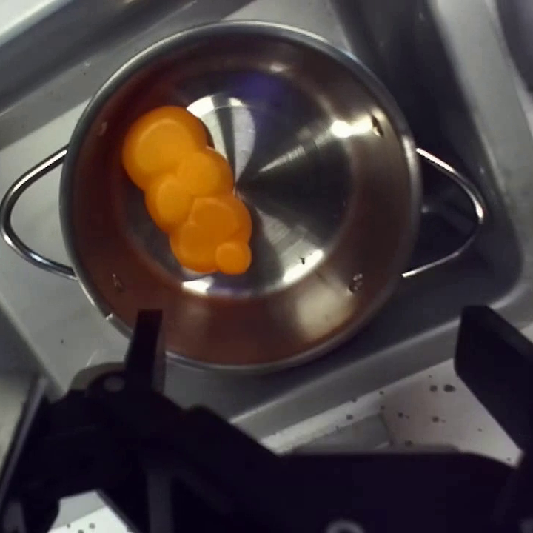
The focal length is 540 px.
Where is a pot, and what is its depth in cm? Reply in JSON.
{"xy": [265, 333], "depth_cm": 21.0}
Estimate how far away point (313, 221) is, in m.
0.203
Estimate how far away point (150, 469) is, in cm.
9.6
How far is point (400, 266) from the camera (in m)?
0.188
